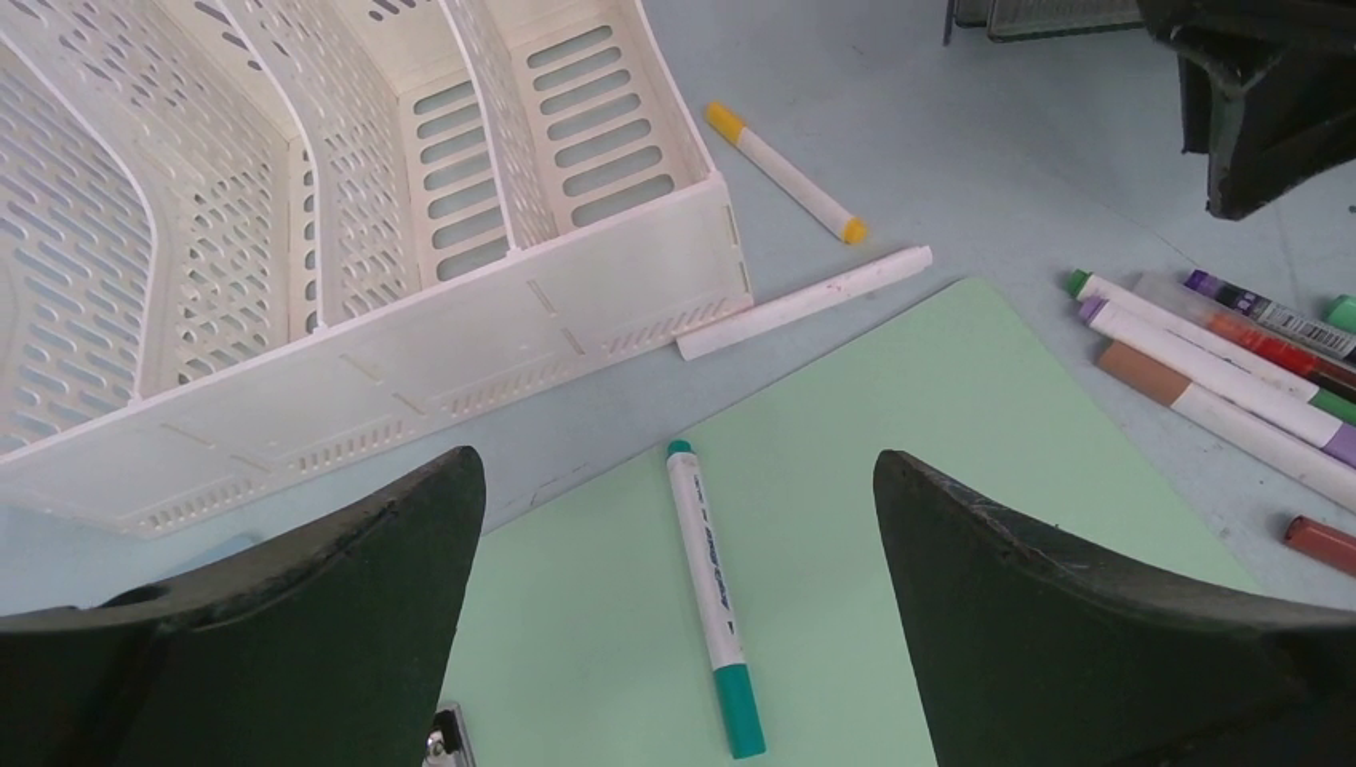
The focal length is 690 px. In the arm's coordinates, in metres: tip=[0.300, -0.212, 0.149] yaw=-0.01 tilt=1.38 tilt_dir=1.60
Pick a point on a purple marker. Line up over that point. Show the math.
Purple marker: pixel (1278, 318)
Going straight down, the gripper lands at: (751, 595)
Gap right in the image ≈ 0.213 m
Gap up in the image ≈ 0.093 m
Image right, in the arm's axes = (cos(yaw), sin(yaw)) = (cos(-0.01), sin(-0.01)) = (1.000, -0.010)
Image up, in the arm's axes = (-sin(yaw), cos(yaw)) = (0.010, 1.000)
Move = gap right * image right + gap up * image up = 0.213 * (1.000, -0.010) + 0.093 * (0.010, 1.000) = (0.214, 0.091) m
Target = tip + move = (0.300, -0.212) + (0.214, 0.091) = (0.514, -0.121) m
Distance to move = sqrt(0.214^2 + 0.091^2) = 0.233 m
Lined up before the move (within 0.02 m)? 0.233 >= 0.02, so no
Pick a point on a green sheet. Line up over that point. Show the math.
Green sheet: pixel (576, 679)
Going straight down, the gripper lands at: (751, 595)
Gap right in the image ≈ -0.071 m
Gap up in the image ≈ -0.030 m
Image right, in the arm's axes = (cos(yaw), sin(yaw)) = (cos(-0.01), sin(-0.01)) = (1.000, -0.010)
Image up, in the arm's axes = (-sin(yaw), cos(yaw)) = (0.010, 1.000)
Move = gap right * image right + gap up * image up = -0.071 * (1.000, -0.010) + (-0.030) * (0.010, 1.000) = (-0.071, -0.029) m
Target = tip + move = (0.300, -0.212) + (-0.071, -0.029) = (0.229, -0.241) m
Distance to move = sqrt((-0.071)^2 + (-0.029)^2) = 0.077 m
Lined up before the move (within 0.02 m)? 0.077 >= 0.02, so no
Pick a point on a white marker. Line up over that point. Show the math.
White marker: pixel (840, 222)
Going straight down, the gripper lands at: (751, 595)
Gap right in the image ≈ 0.052 m
Gap up in the image ≈ 0.169 m
Image right, in the arm's axes = (cos(yaw), sin(yaw)) = (cos(-0.01), sin(-0.01)) = (1.000, -0.010)
Image up, in the arm's axes = (-sin(yaw), cos(yaw)) = (0.010, 1.000)
Move = gap right * image right + gap up * image up = 0.052 * (1.000, -0.010) + 0.169 * (0.010, 1.000) = (0.054, 0.168) m
Target = tip + move = (0.300, -0.212) + (0.054, 0.168) = (0.354, -0.044) m
Distance to move = sqrt(0.054^2 + 0.168^2) = 0.176 m
Lined up before the move (within 0.02 m)? 0.176 >= 0.02, so no
